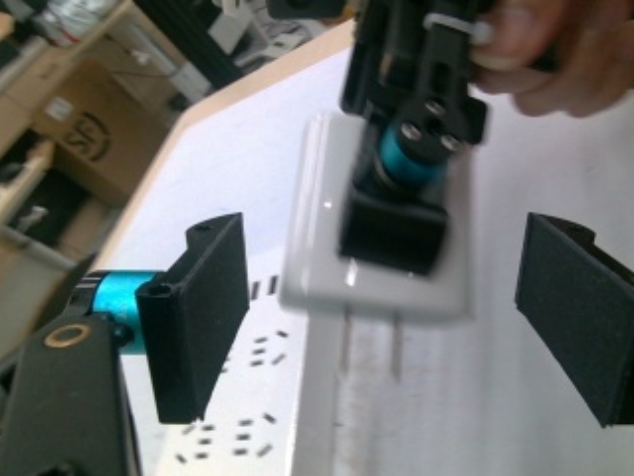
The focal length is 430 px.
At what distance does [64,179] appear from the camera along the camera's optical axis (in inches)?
107.03

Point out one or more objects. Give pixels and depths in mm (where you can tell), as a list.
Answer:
- charger (321,258)
- power strip (242,437): 203 mm

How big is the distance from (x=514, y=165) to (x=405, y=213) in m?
0.148

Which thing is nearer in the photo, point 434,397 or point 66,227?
point 434,397

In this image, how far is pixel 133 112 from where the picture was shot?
9.308 ft

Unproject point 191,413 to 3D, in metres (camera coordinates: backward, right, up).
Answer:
(-0.081, -0.023, -0.032)

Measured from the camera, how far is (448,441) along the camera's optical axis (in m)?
0.175

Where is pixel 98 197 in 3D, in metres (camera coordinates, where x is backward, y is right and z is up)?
(-2.857, -1.402, 0.261)

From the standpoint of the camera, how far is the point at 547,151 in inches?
9.10

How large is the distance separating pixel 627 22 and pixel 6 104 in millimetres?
2969

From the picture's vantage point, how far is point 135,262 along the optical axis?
452mm

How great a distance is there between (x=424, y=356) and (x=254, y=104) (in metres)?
0.409

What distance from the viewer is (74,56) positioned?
2.613 meters

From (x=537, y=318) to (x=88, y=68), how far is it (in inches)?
121.48

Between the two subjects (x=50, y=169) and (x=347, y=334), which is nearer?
(x=347, y=334)

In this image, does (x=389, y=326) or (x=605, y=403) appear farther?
(x=389, y=326)

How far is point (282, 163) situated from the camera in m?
0.396

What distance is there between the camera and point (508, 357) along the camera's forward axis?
18.1 centimetres
